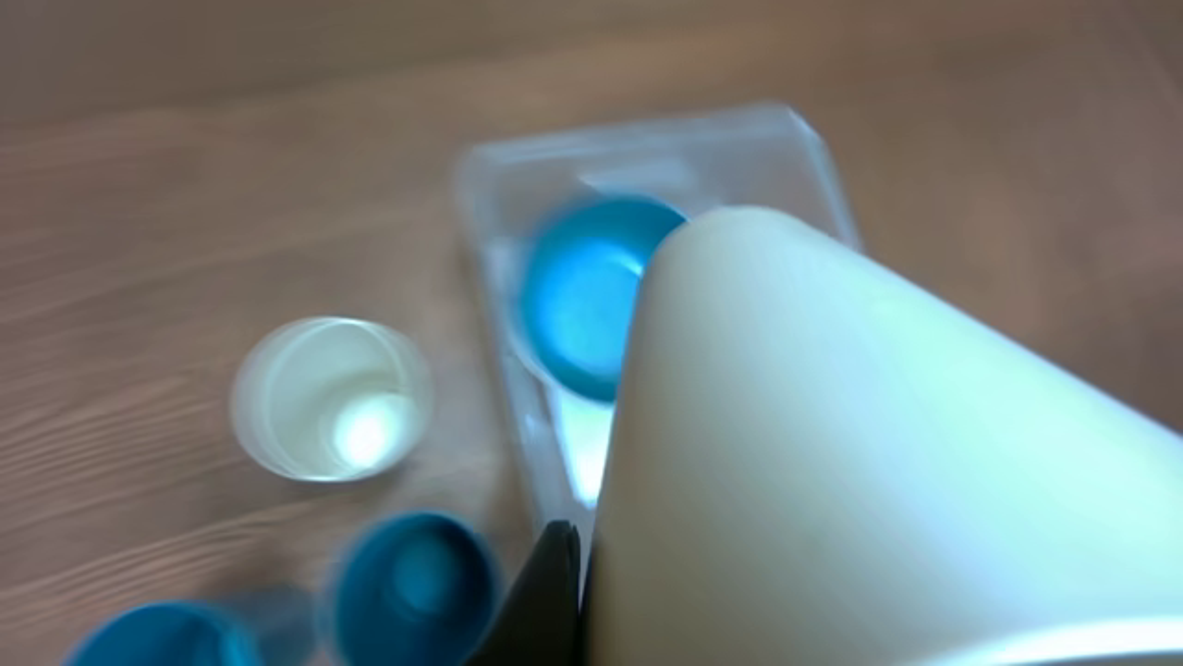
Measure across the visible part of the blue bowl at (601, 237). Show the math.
Actual size ~ 15.1 cm
Edges: (553, 376), (623, 197)
Apparent size = sqrt((623 - 553)**2 + (376 - 197)**2) = 192 px
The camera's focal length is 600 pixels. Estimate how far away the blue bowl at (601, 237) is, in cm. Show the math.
Distance = focal length * actual size / apparent size = 600 * 15.1 / 192 = 47.2 cm
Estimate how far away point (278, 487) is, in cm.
46.5
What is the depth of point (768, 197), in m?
0.510
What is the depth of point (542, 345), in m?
0.469
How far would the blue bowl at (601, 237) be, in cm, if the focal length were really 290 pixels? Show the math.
Distance = focal length * actual size / apparent size = 290 * 15.1 / 192 = 22.8 cm
